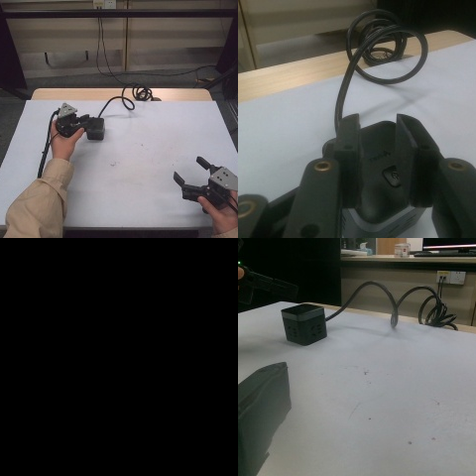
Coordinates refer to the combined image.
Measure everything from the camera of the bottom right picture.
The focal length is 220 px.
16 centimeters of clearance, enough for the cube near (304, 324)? yes
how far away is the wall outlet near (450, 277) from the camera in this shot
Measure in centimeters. 135.0
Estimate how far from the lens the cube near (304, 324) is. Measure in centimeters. 36.0
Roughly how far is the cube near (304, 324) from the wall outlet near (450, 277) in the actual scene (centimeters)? 125.8
